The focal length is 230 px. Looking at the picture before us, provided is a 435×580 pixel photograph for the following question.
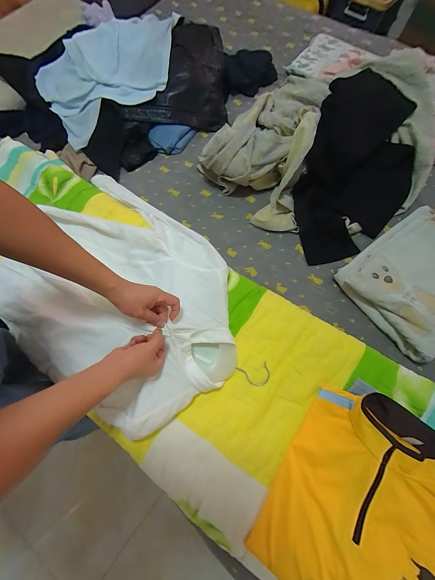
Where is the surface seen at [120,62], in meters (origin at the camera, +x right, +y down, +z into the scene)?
(-0.353, -0.821, 0.828)

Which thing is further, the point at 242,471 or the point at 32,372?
the point at 32,372

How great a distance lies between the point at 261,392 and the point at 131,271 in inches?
16.87

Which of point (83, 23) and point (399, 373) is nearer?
point (399, 373)

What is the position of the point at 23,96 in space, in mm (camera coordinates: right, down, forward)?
(-807, -807, 953)

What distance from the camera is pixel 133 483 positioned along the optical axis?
44.55 inches

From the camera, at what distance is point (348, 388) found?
0.497 meters

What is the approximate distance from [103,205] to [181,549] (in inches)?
55.36

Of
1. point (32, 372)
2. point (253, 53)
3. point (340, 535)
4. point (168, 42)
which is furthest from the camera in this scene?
point (253, 53)

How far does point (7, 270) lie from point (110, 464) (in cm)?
111.5

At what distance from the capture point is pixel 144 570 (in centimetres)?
95.7

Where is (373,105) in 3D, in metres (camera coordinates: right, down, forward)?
(0.494, -0.583, 0.724)

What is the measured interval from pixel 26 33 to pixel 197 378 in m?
1.759

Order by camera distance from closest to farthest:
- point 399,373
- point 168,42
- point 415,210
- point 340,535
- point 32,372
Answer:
point 340,535, point 399,373, point 32,372, point 415,210, point 168,42

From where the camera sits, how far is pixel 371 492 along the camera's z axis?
0.420 m

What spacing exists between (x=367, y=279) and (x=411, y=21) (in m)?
1.514

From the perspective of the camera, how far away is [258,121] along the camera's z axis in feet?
2.399

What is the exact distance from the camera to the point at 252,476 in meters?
0.445

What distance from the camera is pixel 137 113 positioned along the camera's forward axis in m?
0.846

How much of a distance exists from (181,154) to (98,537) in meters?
1.672

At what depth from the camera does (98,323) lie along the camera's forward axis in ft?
1.646

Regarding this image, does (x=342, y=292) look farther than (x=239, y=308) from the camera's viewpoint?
Yes

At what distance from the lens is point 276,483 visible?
450 millimetres
